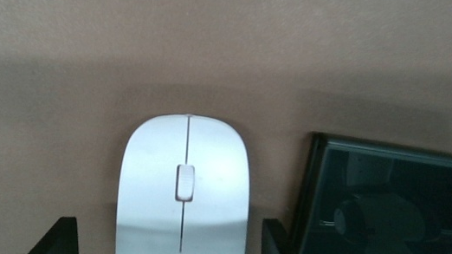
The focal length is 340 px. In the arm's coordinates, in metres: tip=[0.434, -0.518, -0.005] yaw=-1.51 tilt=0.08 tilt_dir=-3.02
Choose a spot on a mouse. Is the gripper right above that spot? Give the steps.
Mouse: pixel (182, 217)
Spot straight below the gripper: (169, 239)
Error right in the image ≈ 0.007 m
Error up in the image ≈ 0.022 m
Image right, in the arm's axes = (cos(yaw), sin(yaw)) = (cos(-1.51), sin(-1.51)) = (0.061, -0.998)
Image up, in the arm's axes = (-sin(yaw), cos(yaw)) = (0.998, 0.061)
Move = error right × image right + error up × image up = 0.007 × (0.061, -0.998) + 0.022 × (0.998, 0.061) = (0.022, -0.006) m
Goal = tip + move = (0.434, -0.518) + (0.022, -0.006) = (0.456, -0.524) m
Length of the move = √(0.022² + (-0.006)²) = 0.023 m
Lined up (within 0.02 m)? 0.023 ≥ 0.02, so no
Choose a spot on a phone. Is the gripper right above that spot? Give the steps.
Phone: pixel (377, 211)
Spot straight below the gripper: (169, 239)
Error right in the image ≈ 0.096 m
Error up in the image ≈ 0.017 m
Image right, in the arm's axes = (cos(yaw), sin(yaw)) = (cos(-1.51), sin(-1.51)) = (0.061, -0.998)
Image up, in the arm's axes = (-sin(yaw), cos(yaw)) = (0.998, 0.061)
Move = error right × image right + error up × image up = 0.096 × (0.061, -0.998) + 0.017 × (0.998, 0.061) = (0.023, -0.095) m
Goal = tip + move = (0.434, -0.518) + (0.023, -0.095) = (0.457, -0.613) m
Length of the move = √(0.023² + (-0.095)²) = 0.098 m
Lined up (within 0.02 m)? 0.098 ≥ 0.02, so no
